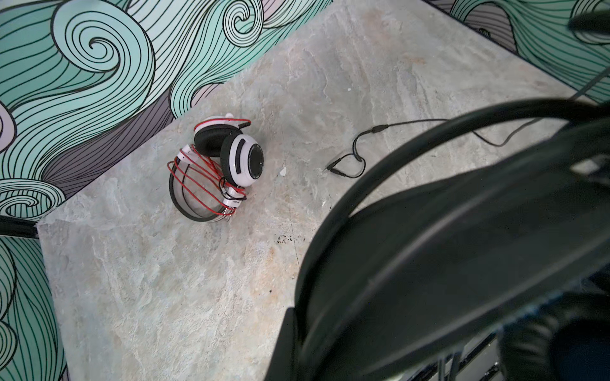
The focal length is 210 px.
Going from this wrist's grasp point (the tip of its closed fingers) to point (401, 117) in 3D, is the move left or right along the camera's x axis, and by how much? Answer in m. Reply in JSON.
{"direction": "right", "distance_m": 0.224}

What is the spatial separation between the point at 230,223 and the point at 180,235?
114mm

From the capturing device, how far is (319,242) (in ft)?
0.27

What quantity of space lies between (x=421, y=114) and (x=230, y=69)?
0.50m

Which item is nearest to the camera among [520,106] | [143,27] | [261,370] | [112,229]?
[520,106]

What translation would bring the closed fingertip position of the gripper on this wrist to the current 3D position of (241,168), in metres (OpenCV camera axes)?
(-0.110, -0.098, 0.308)

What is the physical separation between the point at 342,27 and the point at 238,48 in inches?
11.25

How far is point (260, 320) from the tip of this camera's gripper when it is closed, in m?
0.35

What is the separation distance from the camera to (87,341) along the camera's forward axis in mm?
428

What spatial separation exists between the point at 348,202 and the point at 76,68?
23.81 inches

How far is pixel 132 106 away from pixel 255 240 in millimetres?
427

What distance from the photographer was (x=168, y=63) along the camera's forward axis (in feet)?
1.63

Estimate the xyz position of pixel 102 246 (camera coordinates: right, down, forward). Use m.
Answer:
(-0.453, 0.108, 0.488)

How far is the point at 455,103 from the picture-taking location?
1.520ft

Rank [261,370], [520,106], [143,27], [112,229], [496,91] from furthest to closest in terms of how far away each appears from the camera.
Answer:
[112,229]
[496,91]
[143,27]
[261,370]
[520,106]

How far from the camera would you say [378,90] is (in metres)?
0.50

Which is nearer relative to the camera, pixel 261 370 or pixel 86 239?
pixel 261 370

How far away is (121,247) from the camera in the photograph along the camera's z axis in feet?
1.58

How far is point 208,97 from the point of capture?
0.57 metres

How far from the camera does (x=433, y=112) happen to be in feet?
1.52

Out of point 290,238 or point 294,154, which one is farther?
point 294,154

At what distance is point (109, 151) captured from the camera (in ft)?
1.79

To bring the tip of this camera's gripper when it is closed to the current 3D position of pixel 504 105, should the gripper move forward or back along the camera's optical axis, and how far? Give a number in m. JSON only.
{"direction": "back", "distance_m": 0.029}

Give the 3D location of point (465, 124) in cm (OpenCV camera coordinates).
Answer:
(5.1, -2.1, 6.6)

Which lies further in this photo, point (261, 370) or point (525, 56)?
point (525, 56)

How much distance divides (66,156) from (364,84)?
0.72 meters

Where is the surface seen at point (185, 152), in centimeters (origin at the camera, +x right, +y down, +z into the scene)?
(-24.6, -8.7, 45.8)
